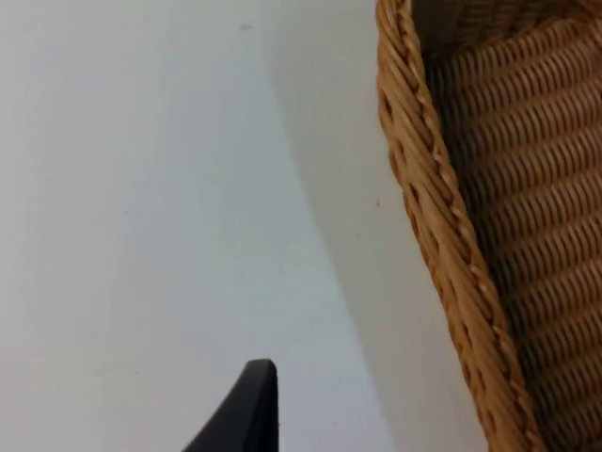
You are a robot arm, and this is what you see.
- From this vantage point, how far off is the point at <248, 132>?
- 29.2 cm
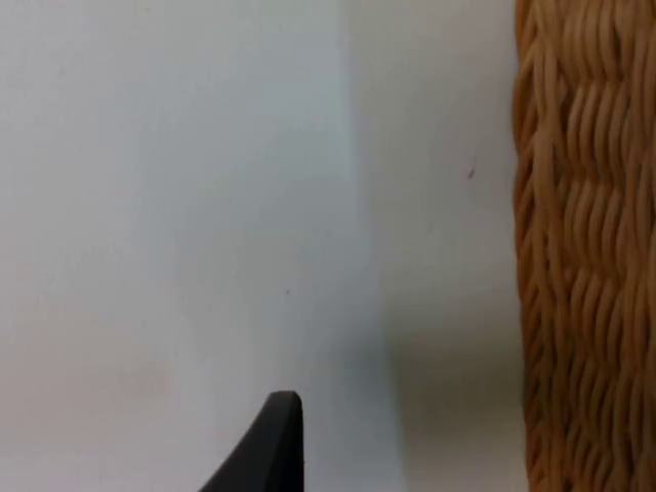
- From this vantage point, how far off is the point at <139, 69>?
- 13.0 cm
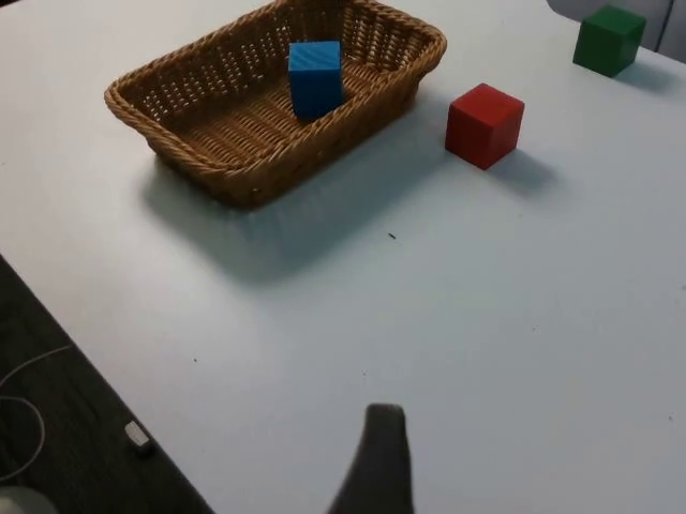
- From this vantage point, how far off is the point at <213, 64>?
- 65.8 cm
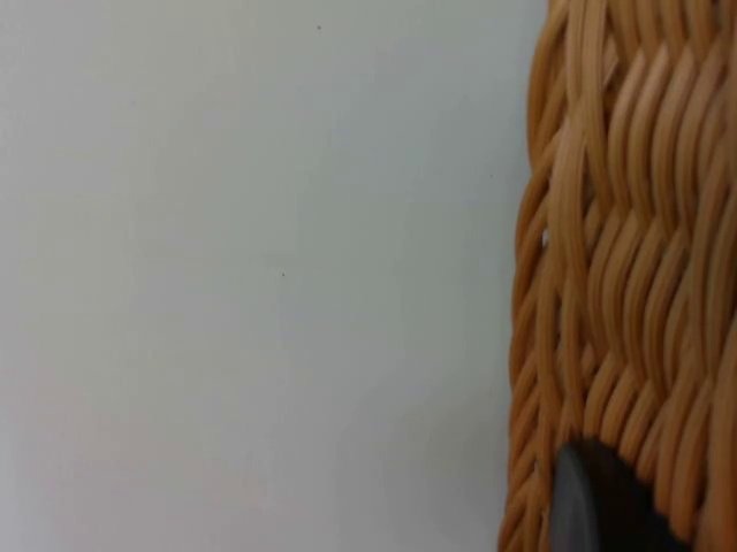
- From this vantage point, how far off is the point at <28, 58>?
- 17.5 cm
